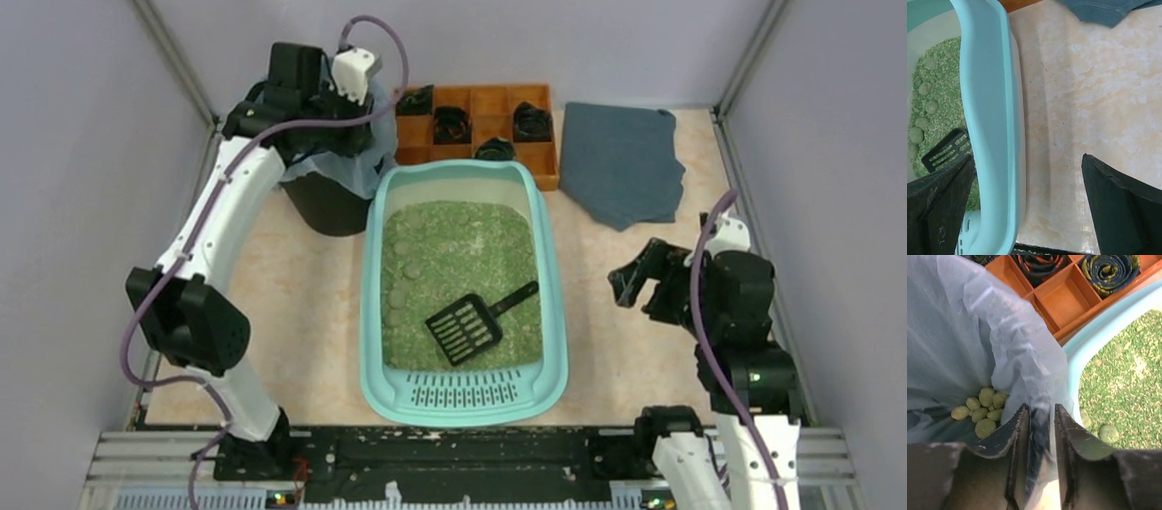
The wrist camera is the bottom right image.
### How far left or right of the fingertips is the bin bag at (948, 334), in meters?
Left 0.093 meters

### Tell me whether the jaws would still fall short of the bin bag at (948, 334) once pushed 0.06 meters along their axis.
Yep

